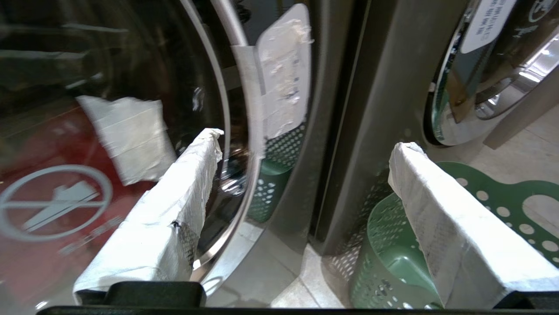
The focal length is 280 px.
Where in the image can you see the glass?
(39,144)

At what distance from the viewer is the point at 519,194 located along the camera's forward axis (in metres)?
0.453

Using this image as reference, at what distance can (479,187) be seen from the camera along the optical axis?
0.493m
